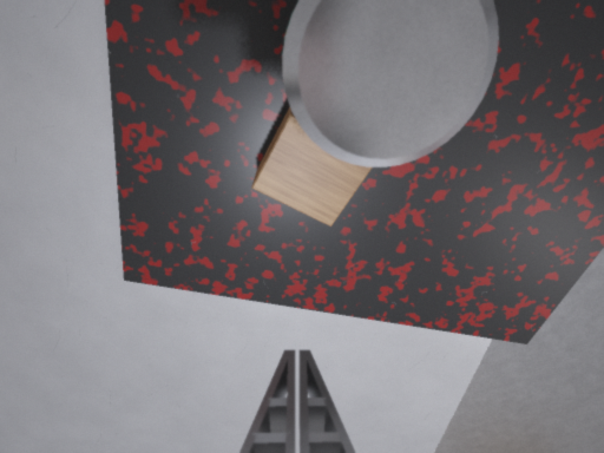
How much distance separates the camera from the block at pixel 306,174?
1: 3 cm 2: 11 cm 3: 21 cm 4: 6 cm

3

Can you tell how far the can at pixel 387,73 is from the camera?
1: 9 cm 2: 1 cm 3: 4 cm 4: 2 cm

1

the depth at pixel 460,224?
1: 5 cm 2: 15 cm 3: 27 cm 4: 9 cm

3

